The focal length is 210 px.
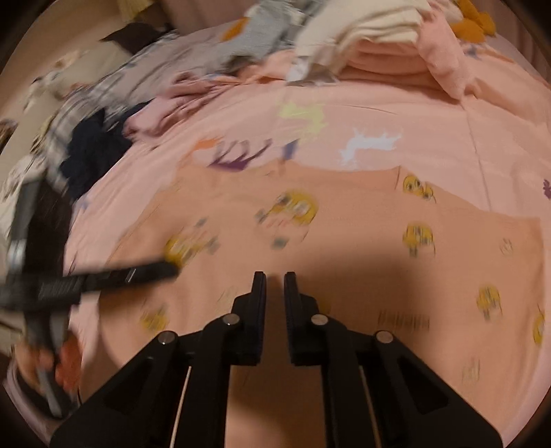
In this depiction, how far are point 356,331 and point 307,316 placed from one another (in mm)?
43

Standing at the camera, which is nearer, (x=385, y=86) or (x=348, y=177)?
(x=348, y=177)

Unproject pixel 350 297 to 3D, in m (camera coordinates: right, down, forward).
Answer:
(0.045, 0.044, 0.118)

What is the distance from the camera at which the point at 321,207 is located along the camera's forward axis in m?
0.16

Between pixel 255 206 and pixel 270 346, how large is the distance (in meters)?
0.11

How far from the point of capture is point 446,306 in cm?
9.4

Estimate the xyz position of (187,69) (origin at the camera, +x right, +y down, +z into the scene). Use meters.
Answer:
(-0.241, -0.421, 0.419)

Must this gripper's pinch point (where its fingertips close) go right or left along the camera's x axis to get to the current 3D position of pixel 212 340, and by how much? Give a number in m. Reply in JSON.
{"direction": "left", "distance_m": 0.025}

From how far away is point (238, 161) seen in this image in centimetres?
23.0

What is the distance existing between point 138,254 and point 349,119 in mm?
279

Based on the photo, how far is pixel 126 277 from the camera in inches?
4.86

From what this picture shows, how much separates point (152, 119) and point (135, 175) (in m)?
0.13

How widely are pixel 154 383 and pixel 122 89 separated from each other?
35.05 inches

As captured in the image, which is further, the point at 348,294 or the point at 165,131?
the point at 165,131

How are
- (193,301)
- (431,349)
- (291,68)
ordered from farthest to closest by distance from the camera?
(291,68) > (193,301) > (431,349)

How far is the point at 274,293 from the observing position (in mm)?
132

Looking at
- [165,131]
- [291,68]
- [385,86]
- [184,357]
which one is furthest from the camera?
[165,131]

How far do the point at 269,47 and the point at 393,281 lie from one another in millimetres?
408

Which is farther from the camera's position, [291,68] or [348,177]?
[291,68]

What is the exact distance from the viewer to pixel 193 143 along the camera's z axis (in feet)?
0.94

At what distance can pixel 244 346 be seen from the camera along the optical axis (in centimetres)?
7.0

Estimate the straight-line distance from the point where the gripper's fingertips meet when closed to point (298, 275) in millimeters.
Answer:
15

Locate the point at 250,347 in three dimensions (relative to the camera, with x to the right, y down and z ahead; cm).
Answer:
(-1.0, 4.6, 6.9)

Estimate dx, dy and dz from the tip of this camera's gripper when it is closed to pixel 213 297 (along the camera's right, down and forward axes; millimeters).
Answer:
(-46, 15, 12)

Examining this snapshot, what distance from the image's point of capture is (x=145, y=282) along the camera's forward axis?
5.40 inches

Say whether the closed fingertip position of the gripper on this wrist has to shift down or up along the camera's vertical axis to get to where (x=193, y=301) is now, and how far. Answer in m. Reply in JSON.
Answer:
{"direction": "down", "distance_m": 0.020}

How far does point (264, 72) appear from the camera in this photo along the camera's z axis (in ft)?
1.02
